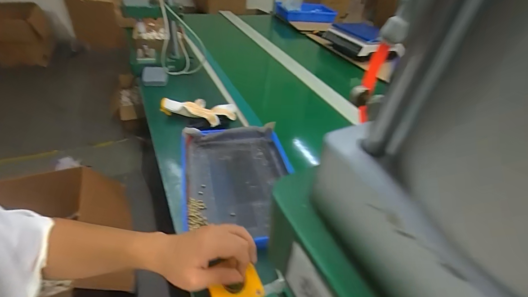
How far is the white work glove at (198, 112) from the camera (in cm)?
77.0
